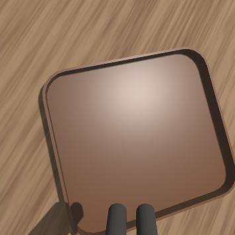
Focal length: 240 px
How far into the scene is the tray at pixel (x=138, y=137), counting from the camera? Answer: 212 mm.
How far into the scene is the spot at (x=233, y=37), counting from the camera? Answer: 238 mm.
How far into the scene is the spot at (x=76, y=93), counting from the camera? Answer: 204 mm.
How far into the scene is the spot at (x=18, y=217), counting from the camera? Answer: 196 mm.
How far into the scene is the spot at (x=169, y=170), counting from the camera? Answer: 216 mm.
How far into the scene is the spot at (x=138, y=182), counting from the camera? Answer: 210 mm.
